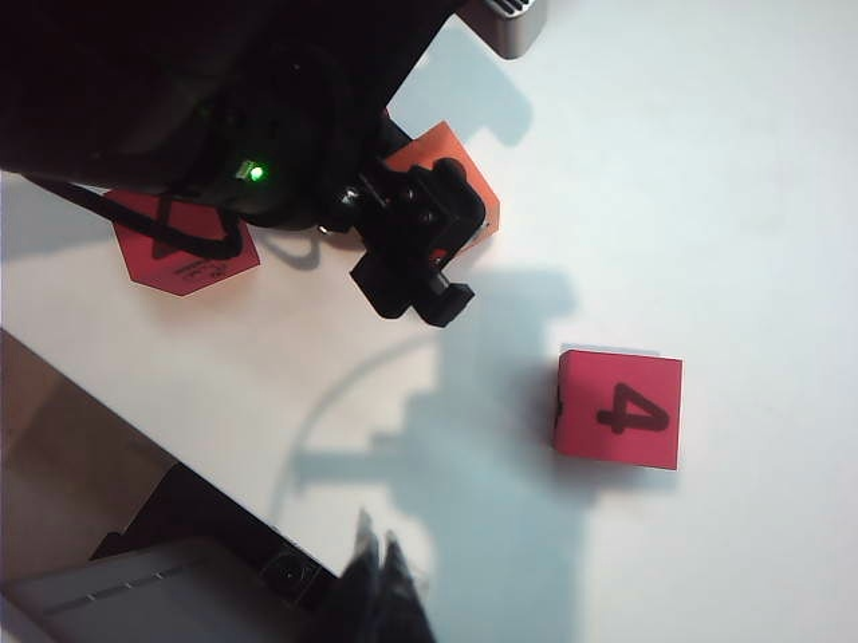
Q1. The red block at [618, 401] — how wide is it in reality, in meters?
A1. 0.053 m

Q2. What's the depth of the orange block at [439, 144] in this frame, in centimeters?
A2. 30.2 cm

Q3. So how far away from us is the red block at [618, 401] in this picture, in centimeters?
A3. 27.8 cm

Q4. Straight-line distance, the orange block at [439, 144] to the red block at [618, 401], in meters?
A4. 0.151 m

